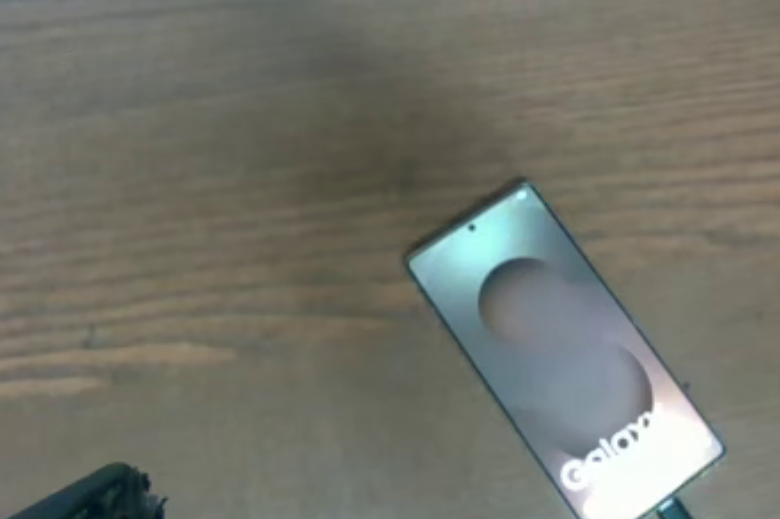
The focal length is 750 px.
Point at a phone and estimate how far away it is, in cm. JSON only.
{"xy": [618, 437], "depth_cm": 34.3}
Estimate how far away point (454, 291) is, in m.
0.360
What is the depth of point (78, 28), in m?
0.402
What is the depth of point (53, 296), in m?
0.355
